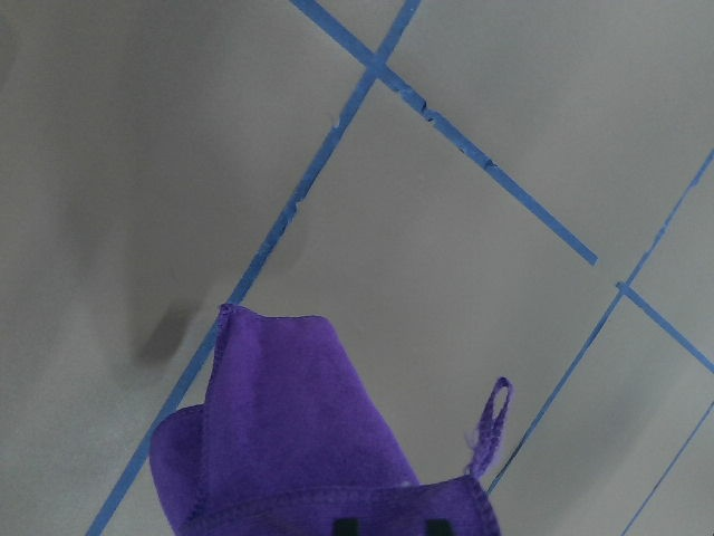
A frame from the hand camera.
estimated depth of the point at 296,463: 22.5 cm
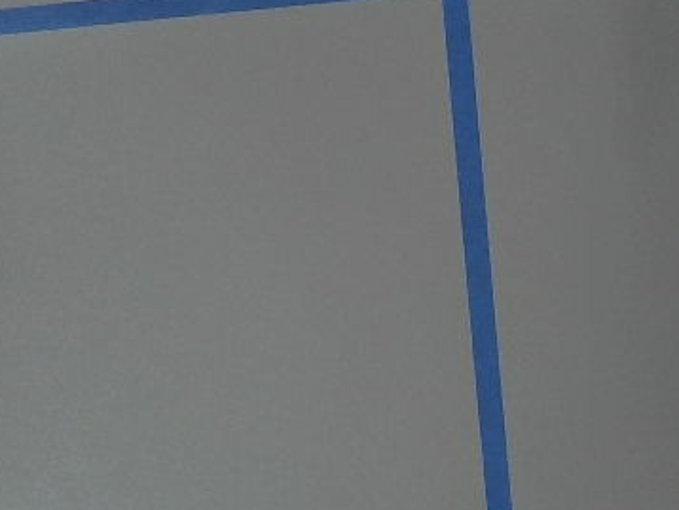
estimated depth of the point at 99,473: 35.5 cm
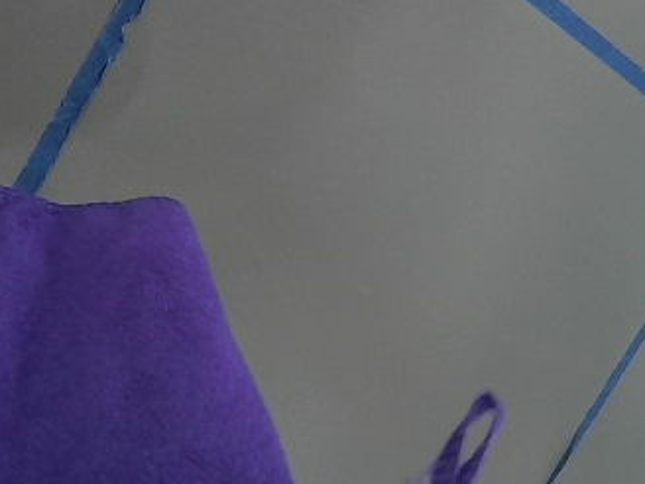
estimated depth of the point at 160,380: 25.5 cm
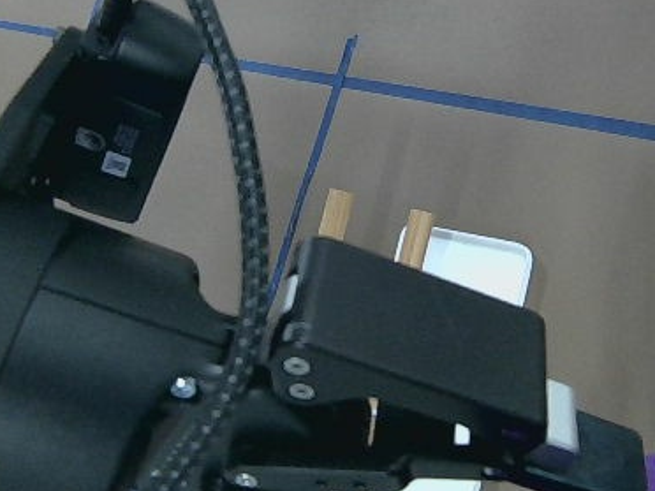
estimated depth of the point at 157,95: 23.0 cm
